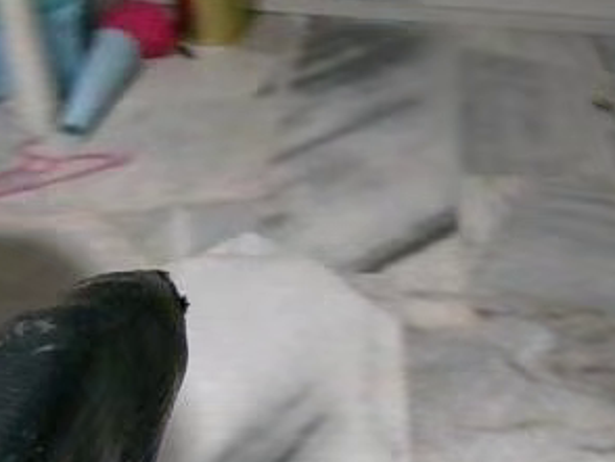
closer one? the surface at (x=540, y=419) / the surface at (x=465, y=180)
the surface at (x=540, y=419)
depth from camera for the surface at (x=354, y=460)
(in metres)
0.95 metres
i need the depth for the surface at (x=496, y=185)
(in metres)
1.35 metres
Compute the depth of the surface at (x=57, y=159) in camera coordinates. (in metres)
1.37 metres
